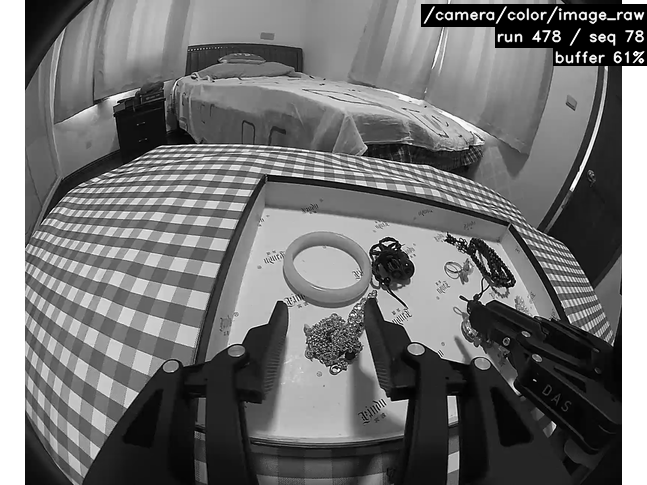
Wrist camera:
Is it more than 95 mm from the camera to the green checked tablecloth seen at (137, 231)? Yes.
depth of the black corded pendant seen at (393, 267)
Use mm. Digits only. 176
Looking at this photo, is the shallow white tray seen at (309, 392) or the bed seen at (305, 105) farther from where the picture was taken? bed
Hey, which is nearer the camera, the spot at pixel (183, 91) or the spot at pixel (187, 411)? spot at pixel (187, 411)
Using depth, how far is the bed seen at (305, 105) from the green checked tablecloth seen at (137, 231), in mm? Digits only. 468
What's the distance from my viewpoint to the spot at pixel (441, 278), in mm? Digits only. 195
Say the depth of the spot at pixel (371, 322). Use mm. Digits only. 106
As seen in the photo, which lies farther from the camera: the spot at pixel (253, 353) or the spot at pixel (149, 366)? spot at pixel (149, 366)
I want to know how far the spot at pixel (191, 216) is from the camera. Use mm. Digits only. 202
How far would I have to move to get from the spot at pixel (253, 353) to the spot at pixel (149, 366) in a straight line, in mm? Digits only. 93
